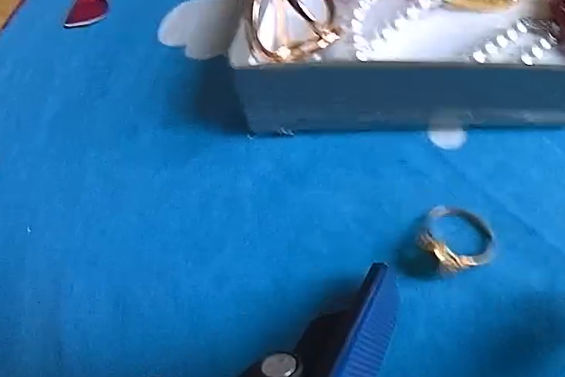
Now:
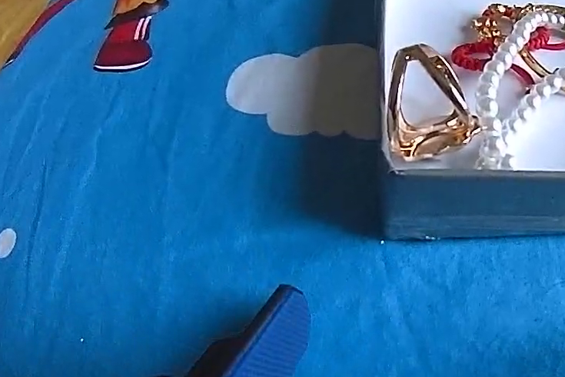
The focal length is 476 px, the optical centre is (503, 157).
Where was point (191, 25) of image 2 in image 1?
out of view
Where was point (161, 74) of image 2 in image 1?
[112, 24]
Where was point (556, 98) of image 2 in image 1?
[440, 11]
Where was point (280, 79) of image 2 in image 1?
[203, 16]
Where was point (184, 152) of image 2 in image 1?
[118, 81]
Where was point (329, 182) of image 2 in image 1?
[219, 93]
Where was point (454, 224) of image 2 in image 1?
[300, 116]
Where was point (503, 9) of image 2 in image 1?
out of view
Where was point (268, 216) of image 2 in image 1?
[169, 123]
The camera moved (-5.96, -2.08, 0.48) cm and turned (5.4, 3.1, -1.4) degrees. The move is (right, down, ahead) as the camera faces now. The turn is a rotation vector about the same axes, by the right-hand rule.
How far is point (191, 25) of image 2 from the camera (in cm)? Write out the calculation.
Same point in image 1: out of view, so can't triangulate
Estimated depth ≈ 18.8 cm
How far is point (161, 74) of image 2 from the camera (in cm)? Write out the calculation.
Same point in image 1: (112, 24)
Lens distortion: too large to triangulate
Estimated depth ≈ 16.4 cm
